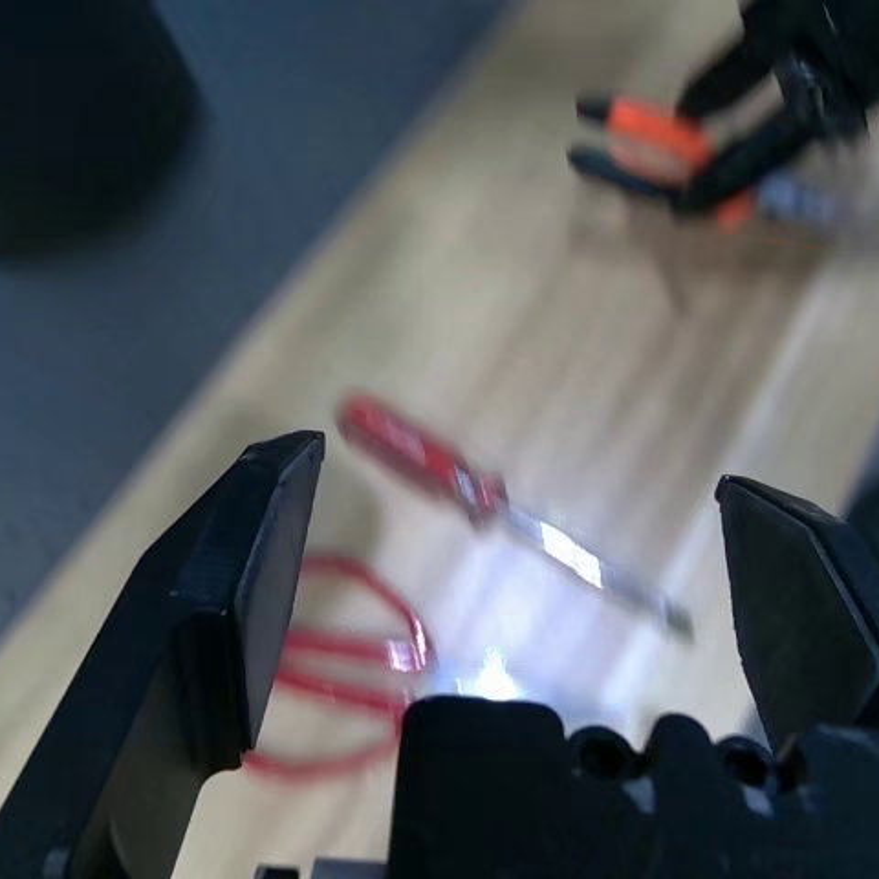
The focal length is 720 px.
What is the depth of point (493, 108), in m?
0.429
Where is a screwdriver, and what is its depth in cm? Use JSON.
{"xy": [370, 425], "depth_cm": 35.1}
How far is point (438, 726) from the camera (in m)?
0.063
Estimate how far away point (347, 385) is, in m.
0.375
